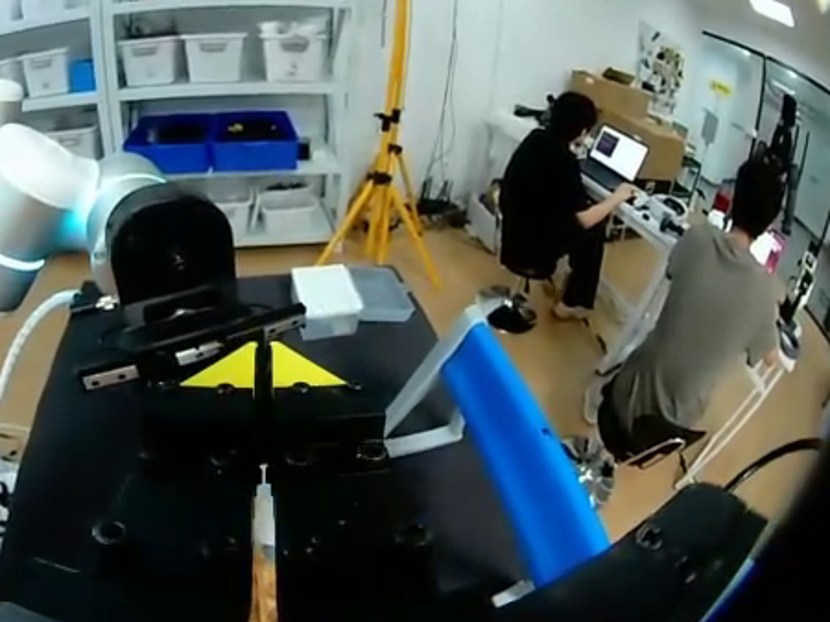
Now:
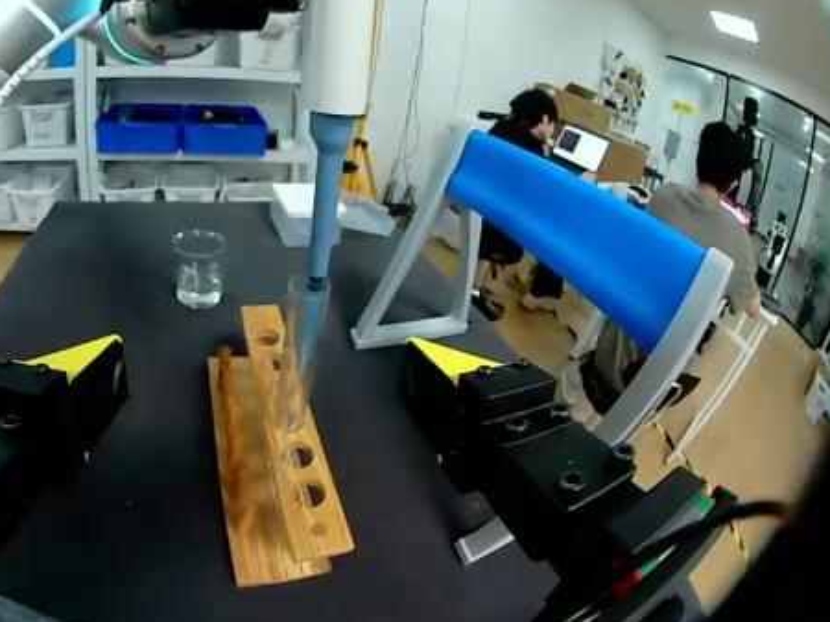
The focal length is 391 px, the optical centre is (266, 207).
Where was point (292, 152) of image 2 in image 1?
[325, 163]
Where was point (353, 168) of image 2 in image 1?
[387, 179]
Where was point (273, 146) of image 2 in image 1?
[306, 157]
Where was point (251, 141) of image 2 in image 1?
[283, 155]
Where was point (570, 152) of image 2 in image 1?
[608, 156]
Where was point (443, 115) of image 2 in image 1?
[479, 110]
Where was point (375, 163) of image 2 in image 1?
[410, 165]
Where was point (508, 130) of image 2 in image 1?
[543, 145]
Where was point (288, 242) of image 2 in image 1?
[309, 336]
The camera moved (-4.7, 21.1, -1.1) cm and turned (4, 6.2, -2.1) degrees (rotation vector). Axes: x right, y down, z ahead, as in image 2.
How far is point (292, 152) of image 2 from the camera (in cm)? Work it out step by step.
In image 1: (325, 163)
Lens distortion: small
Corrected for the turn = (325, 163) rotated by (-4, -6.2, 2.1) degrees = (283, 192)
Disparity in y = 192 - 152 = 40 px
Pixels from centre = 192 - 207 = -15 px
Depth = (focal length × move down - pixels from centre × move ahead) / disparity = (391 × 21.1 - (-15) × (-1.1)) / 40 = (8250.1 - 16.5) / 40 = 8233.6 / 40 = 205.8 cm
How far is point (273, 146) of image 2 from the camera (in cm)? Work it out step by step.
In image 1: (306, 157)
Lens distortion: small
Corrected for the turn = (306, 157) rotated by (-4, -6.2, 2.1) degrees = (265, 185)
Disparity in y = 185 - 146 = 39 px
Pixels from centre = 185 - 207 = -22 px
Depth = (focal length × move down - pixels from centre × move ahead) / disparity = (391 × 21.1 - (-22) × (-1.1)) / 39 = (8250.1 - 24.2) / 39 = 8225.9 / 39 = 210.9 cm
